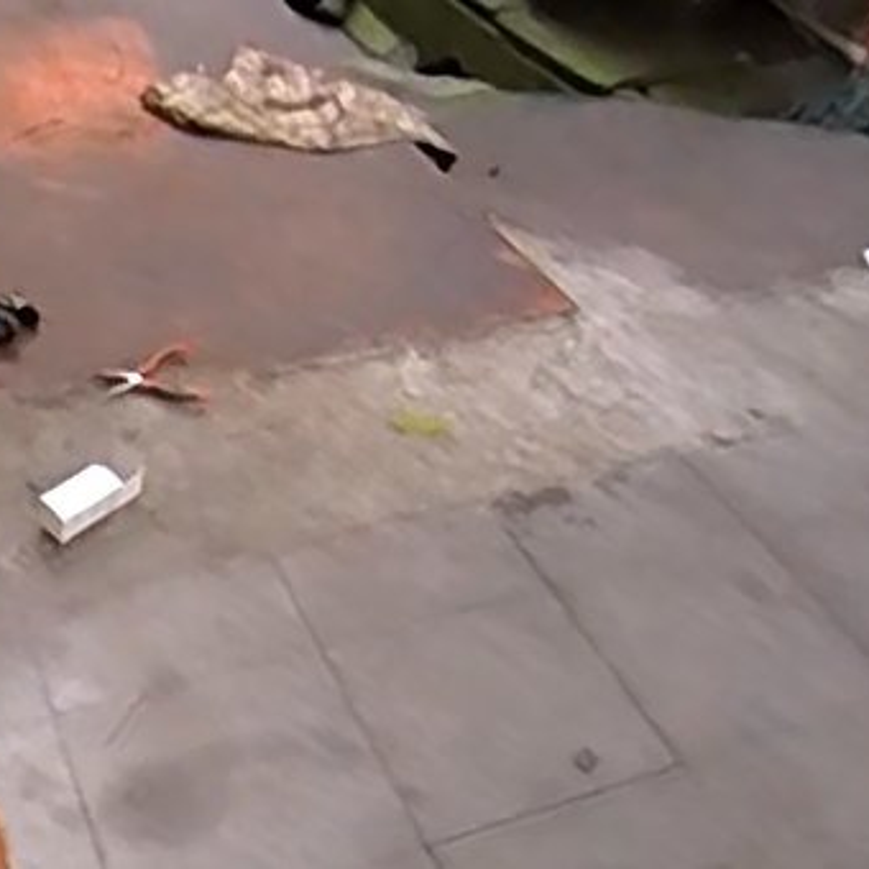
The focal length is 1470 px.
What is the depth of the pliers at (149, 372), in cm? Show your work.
Opposite edges: (95, 379), (188, 346)
Actual span parallel to the image plane ≈ 13.2 cm
Span in pixels = √((188 − 95)² + (379 − 346)²) = 99 px
Distance from the camera = focal length × actual span ÷ span in pixels = 1470 × 13.2 ÷ 99 = 196.0 cm
